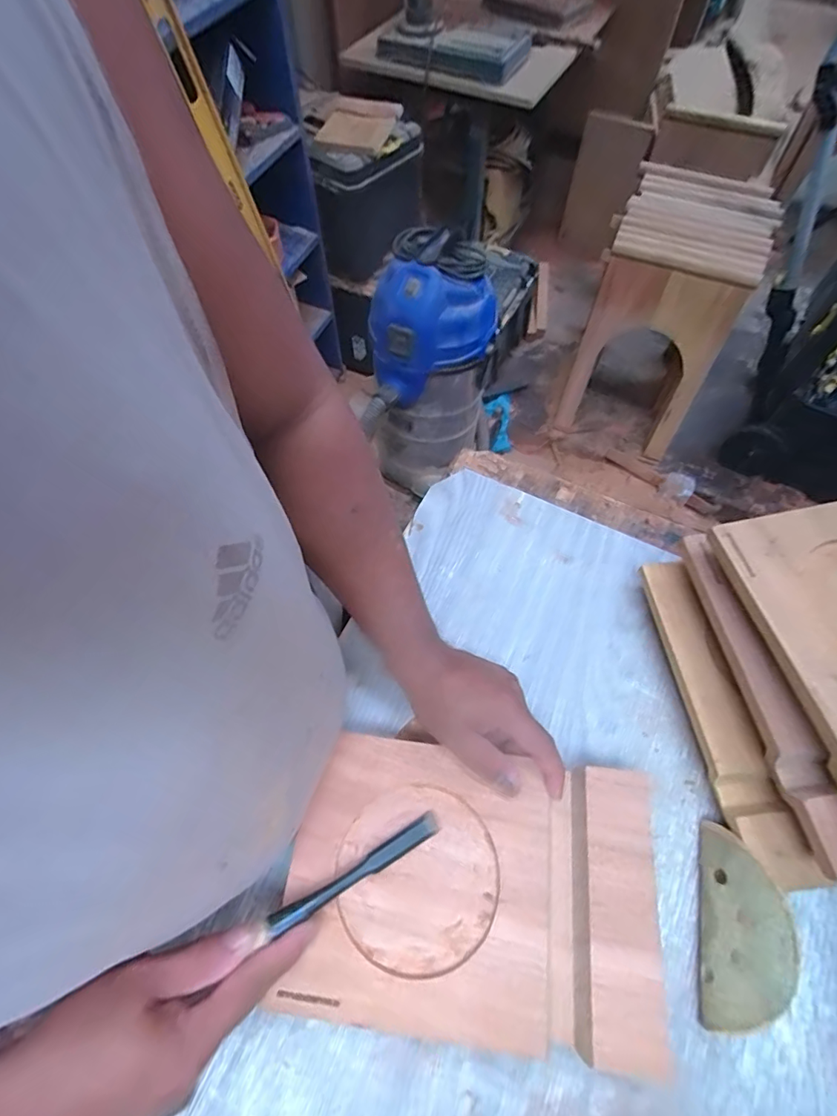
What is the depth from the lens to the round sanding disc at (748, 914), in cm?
33.3
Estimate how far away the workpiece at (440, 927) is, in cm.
35.1
